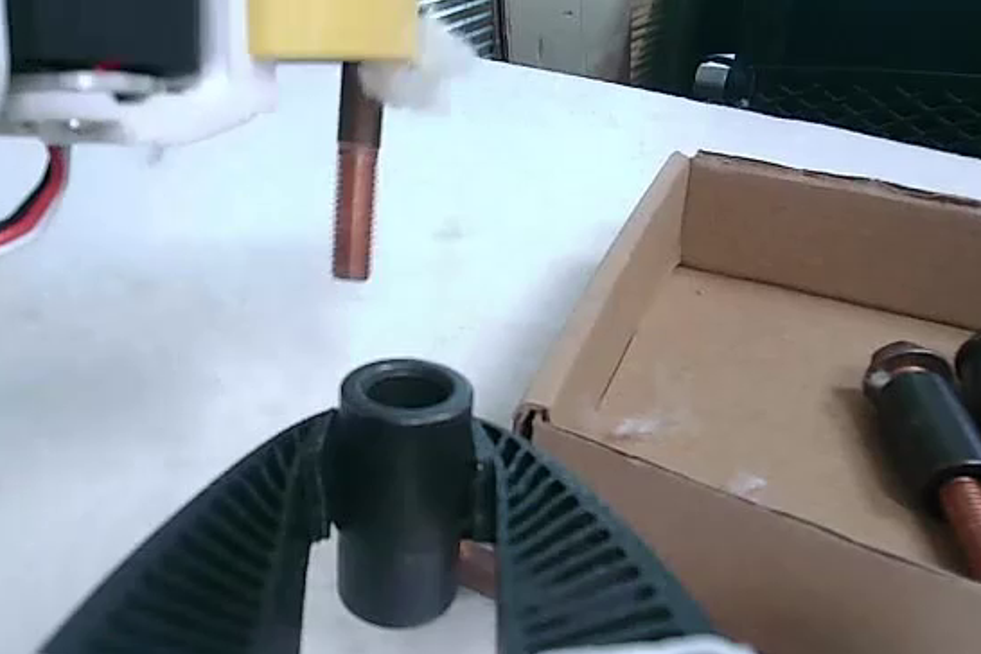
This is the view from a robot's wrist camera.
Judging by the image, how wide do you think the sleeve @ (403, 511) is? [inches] 0.9 inches.
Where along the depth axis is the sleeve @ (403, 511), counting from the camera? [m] 0.115 meters.
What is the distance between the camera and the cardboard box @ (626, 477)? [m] 0.146 meters.
